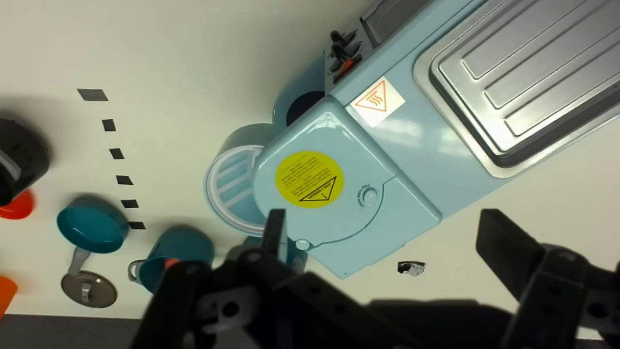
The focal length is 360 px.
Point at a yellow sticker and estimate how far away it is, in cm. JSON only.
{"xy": [308, 175], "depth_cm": 33.5}
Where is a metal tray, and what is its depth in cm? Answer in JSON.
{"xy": [517, 75], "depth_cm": 28.9}
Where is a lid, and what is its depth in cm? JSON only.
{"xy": [229, 173], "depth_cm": 38.2}
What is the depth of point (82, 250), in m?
0.671
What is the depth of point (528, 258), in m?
0.125
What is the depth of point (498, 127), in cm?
31.4
